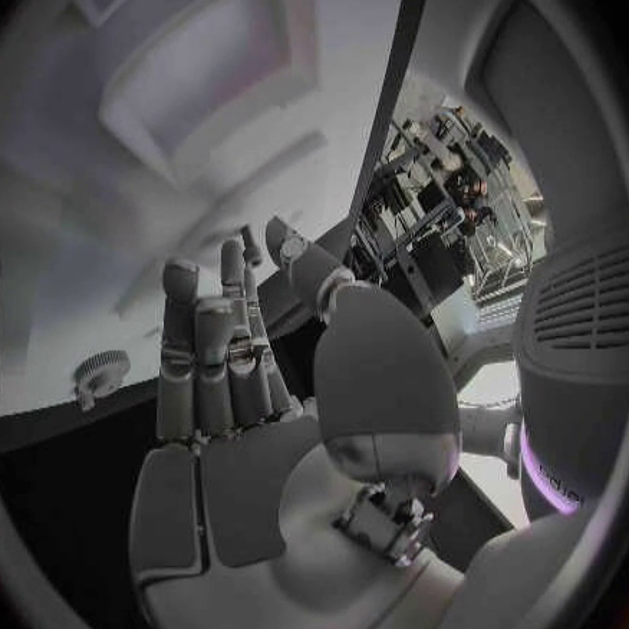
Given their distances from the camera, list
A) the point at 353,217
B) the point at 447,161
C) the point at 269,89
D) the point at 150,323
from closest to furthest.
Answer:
1. the point at 269,89
2. the point at 150,323
3. the point at 353,217
4. the point at 447,161

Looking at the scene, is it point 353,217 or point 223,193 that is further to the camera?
point 353,217

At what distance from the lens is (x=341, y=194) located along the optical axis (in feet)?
0.658

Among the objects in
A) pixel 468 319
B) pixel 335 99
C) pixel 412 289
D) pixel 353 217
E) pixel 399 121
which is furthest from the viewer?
pixel 468 319

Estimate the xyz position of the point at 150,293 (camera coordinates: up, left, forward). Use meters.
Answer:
(0.012, 0.123, 0.112)

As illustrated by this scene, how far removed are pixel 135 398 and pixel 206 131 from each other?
455 mm

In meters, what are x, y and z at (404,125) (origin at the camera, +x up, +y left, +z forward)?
(1.505, -0.945, 1.479)

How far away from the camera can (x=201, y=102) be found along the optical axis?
4.7 cm

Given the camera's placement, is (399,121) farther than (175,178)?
Yes

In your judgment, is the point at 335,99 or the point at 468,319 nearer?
the point at 335,99

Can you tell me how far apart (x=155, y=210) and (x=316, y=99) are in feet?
0.323

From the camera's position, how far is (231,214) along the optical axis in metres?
0.115

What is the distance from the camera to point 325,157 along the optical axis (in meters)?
0.127

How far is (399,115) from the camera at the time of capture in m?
1.322

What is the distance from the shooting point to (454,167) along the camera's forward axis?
1691 millimetres

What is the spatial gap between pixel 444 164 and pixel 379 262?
1.839 meters

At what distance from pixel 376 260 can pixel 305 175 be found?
914 mm

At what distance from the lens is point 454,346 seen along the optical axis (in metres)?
3.074

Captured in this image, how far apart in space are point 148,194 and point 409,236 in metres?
1.188

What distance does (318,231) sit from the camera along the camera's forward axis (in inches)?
9.82

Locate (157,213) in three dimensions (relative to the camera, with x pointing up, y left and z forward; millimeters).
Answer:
(42, 80, 73)

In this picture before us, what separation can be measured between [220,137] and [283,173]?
5.4 cm

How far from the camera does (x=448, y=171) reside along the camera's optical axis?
5.990 feet
